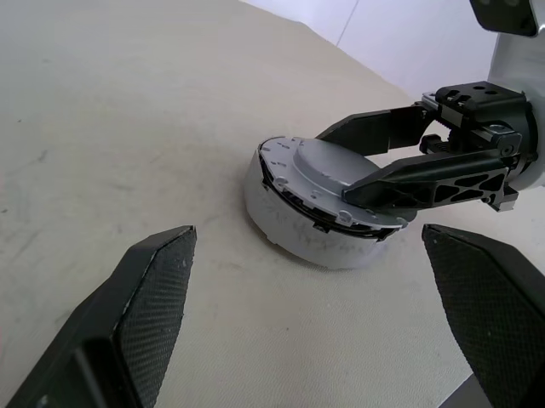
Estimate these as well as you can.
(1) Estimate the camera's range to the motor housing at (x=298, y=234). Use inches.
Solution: About 6.3 in
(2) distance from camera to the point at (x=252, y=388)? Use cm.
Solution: About 11.5 cm
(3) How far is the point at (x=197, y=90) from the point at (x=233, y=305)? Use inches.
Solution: About 8.4 in
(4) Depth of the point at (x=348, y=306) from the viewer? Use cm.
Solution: About 16.2 cm
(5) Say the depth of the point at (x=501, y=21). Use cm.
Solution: About 14.7 cm
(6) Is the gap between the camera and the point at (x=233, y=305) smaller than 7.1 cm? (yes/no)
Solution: No
